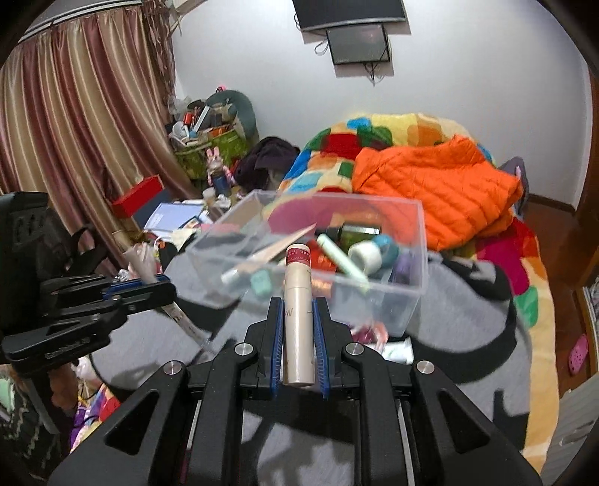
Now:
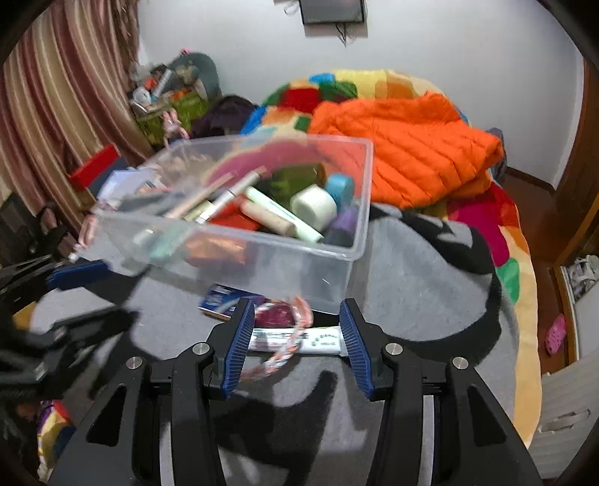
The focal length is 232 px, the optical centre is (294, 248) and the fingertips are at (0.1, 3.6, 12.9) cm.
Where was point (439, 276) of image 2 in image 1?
[471, 305]
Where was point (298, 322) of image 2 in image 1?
[378, 340]
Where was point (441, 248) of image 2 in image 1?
[472, 284]
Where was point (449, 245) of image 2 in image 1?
[477, 282]
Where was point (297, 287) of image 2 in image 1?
[370, 315]
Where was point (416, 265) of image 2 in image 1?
[455, 298]
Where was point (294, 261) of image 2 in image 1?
[369, 296]
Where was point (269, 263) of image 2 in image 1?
[348, 297]
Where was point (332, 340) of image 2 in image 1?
[400, 353]
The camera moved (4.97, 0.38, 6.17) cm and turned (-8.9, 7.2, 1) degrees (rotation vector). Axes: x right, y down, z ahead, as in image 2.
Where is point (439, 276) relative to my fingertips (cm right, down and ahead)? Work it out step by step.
Same point in image 1: (471, 305)
Lens distortion: too large to triangulate
Estimated depth ≈ 16.7 cm
Right of the camera ≈ 12.2 cm
Down from the camera ≈ 2.4 cm
From the fingertips = (right, down, depth) - fingertips = (12.2, 2.4, 16.7) - (0.1, 3.6, 12.9) = (12.1, -1.2, 3.8) cm
Between the fingers? no
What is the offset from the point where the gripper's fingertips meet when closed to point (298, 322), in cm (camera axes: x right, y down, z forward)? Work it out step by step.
Same point in image 1: (378, 340)
Lens distortion: too large to triangulate
Estimated depth ≈ 14.7 cm
Right of the camera ≈ 0.2 cm
Down from the camera ≈ 4.9 cm
From the fingertips = (right, down, depth) - fingertips = (0.2, 4.9, 14.7) - (0.1, 3.6, 12.9) = (0.1, 1.3, 1.8) cm
Between the fingers? maybe
